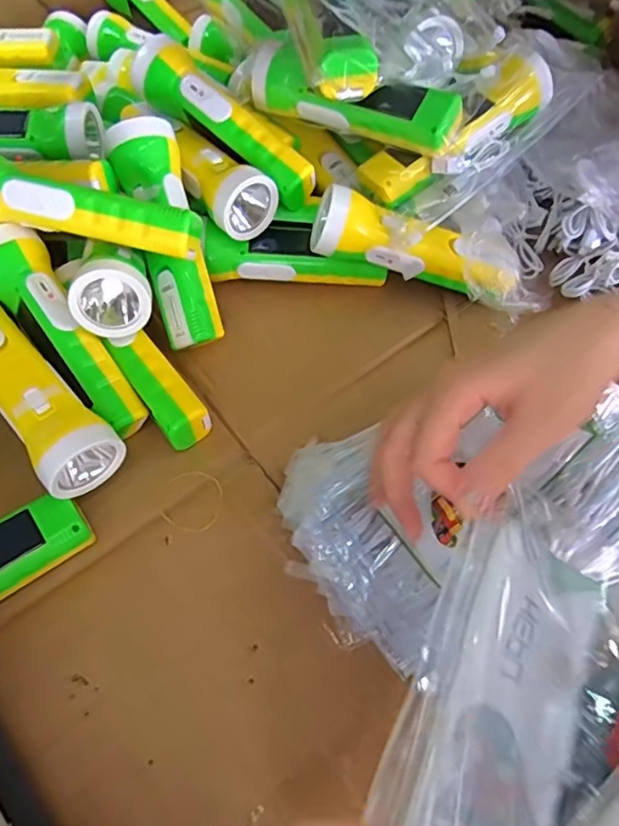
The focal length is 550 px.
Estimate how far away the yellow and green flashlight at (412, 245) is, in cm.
44.0
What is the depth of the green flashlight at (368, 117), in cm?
43.4
